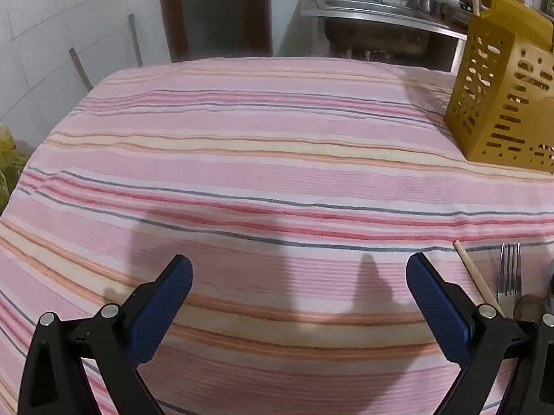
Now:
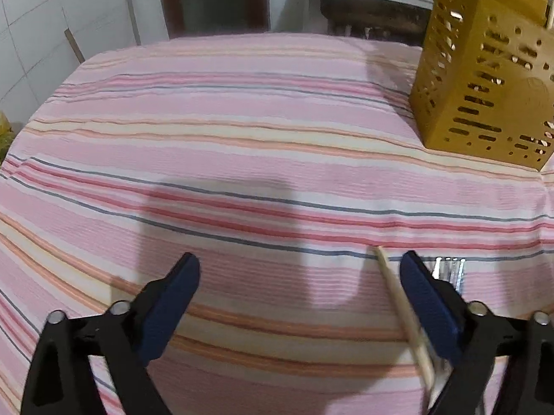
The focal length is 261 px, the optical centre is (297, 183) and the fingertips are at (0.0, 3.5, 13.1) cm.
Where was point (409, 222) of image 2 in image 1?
[472, 220]
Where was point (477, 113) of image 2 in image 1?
[509, 129]
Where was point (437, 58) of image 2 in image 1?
[475, 84]
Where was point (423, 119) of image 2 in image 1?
[462, 136]
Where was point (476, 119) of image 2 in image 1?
[507, 133]
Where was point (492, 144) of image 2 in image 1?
[517, 154]
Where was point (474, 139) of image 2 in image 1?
[504, 150]
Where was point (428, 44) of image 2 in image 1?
[463, 71]
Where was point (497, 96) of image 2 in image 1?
[523, 113]
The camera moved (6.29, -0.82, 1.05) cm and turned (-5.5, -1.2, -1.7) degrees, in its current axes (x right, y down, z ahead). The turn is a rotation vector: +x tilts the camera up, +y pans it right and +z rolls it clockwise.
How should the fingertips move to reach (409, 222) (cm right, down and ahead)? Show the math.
Match in image 1: (472, 220)
Lens distortion: too large to triangulate
Depth by eye ≈ 14.9 cm
Right of the camera ≈ 6.9 cm
Down from the camera ≈ 2.4 cm
Offset = (right, down, depth) - fingertips = (6.9, 2.4, 14.9) - (0.0, 3.5, 13.1) = (6.9, -1.1, 1.8) cm
Would the fingertips close on that exact spot? no
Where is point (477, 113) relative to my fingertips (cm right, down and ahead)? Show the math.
Match in image 1: (509, 129)
Lens distortion: too large to triangulate
Depth by eye ≈ 15.7 cm
Right of the camera ≈ 13.6 cm
Down from the camera ≈ -5.3 cm
Offset = (right, down, depth) - fingertips = (13.6, -5.3, 15.7) - (0.0, 3.5, 13.1) = (13.6, -8.8, 2.6) cm
Would the fingertips close on that exact spot? no
